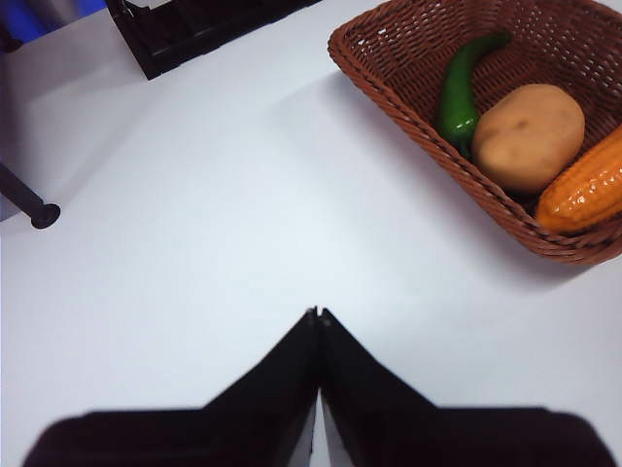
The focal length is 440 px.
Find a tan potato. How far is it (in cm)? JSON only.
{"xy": [528, 136], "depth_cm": 28.3}
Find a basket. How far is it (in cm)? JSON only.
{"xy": [396, 49], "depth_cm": 42.4}
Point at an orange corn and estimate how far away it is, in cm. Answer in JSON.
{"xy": [584, 197], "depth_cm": 26.9}
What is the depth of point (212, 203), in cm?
40.0
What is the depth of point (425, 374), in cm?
28.5
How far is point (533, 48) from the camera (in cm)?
40.7
